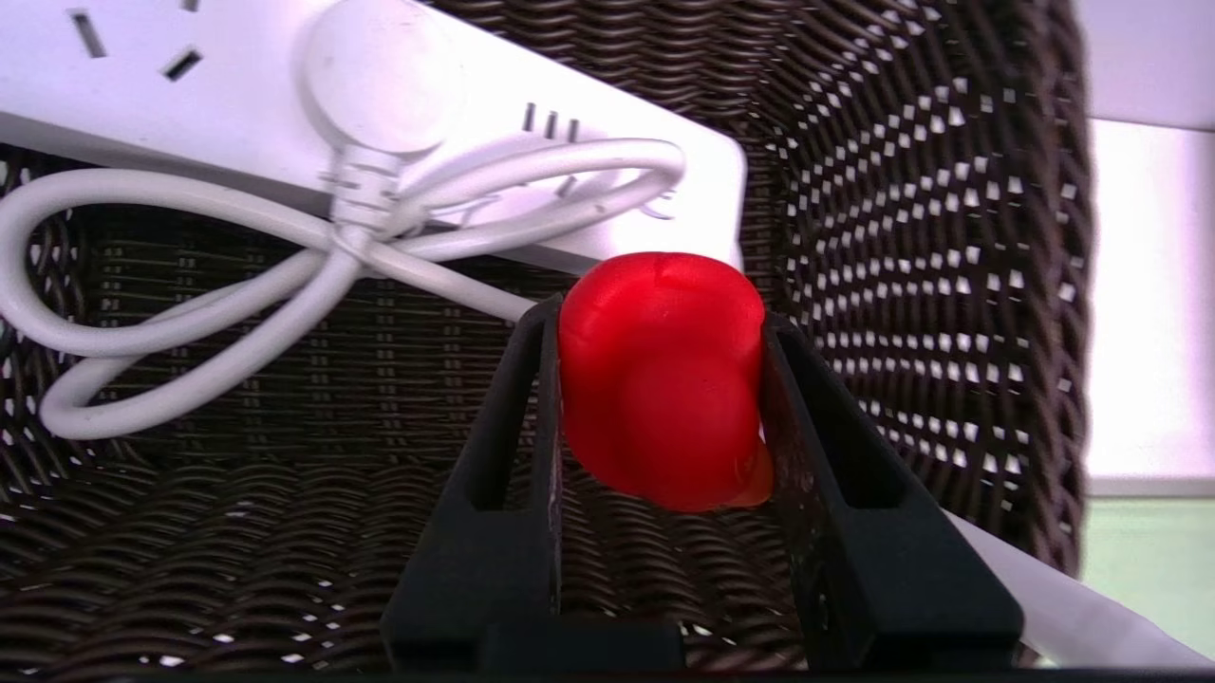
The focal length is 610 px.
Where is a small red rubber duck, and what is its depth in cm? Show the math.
Pixel: (664, 389)
Opposite edges: (656, 253), (671, 509)
Size in the image = √((671 − 656)² + (509 − 253)²) = 256 px
Actual size ≈ 5.2 cm
Distance from the camera = focal length × actual size ÷ size in the image = 610 × 5.2 ÷ 256 = 12.4 cm
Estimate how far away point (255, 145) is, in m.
0.123
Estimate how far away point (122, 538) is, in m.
0.154
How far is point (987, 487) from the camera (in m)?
0.153
